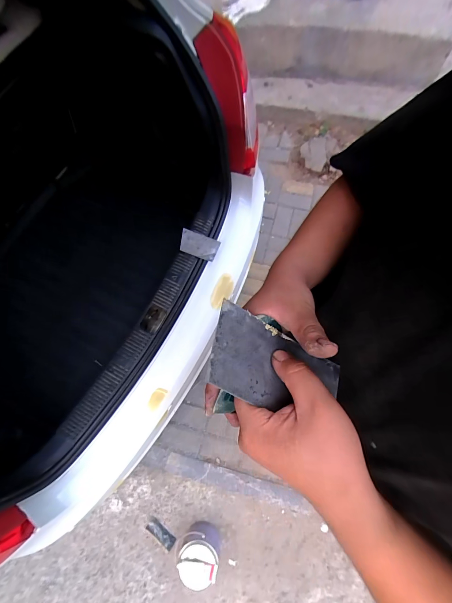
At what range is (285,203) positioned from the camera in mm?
1651

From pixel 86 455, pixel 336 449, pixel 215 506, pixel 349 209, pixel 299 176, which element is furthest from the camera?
pixel 299 176

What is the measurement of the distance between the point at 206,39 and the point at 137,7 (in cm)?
17.0

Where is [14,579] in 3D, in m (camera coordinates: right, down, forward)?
(-0.896, 1.174, 1.197)

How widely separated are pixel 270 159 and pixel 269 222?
437 millimetres

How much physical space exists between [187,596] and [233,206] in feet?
5.135

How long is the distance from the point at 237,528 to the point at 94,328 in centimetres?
104.1

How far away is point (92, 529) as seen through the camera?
1.245m

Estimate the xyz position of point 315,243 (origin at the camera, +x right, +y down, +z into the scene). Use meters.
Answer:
(0.104, -0.067, 0.329)

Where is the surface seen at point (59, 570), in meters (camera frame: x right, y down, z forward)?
(-0.709, 1.141, 1.203)

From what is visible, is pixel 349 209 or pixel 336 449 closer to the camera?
pixel 336 449

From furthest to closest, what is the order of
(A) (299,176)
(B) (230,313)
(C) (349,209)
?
(A) (299,176) > (C) (349,209) > (B) (230,313)

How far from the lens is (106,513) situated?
1.253 metres

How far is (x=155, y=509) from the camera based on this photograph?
1249mm

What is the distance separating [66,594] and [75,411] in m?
1.036

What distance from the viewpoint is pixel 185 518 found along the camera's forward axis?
1235 millimetres

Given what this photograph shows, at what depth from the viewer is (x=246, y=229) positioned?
96.6 cm

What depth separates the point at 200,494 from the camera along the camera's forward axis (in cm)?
125.2

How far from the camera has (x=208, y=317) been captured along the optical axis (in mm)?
963

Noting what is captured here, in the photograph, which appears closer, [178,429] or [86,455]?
[86,455]

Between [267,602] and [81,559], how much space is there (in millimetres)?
797

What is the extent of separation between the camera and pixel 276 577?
1154 millimetres

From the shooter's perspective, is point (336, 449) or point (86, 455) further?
point (86, 455)
